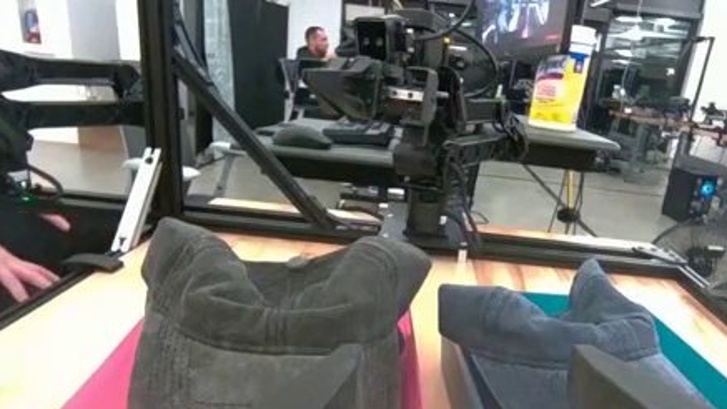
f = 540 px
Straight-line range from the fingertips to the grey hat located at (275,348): 7 in.
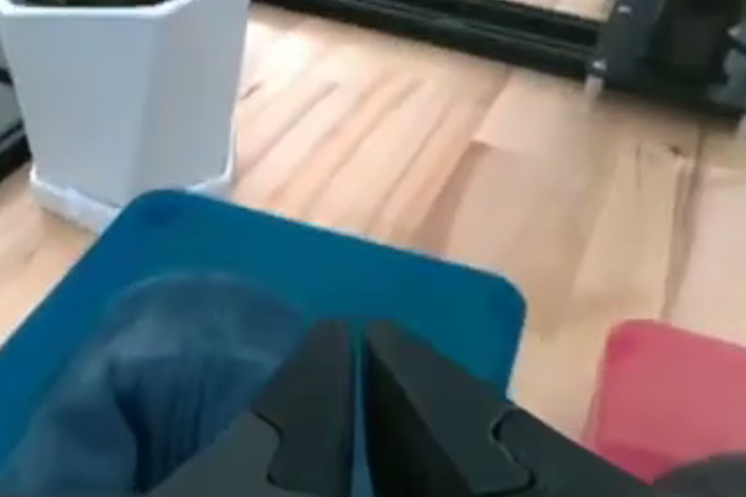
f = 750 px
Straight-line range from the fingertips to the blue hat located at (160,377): 6 in.
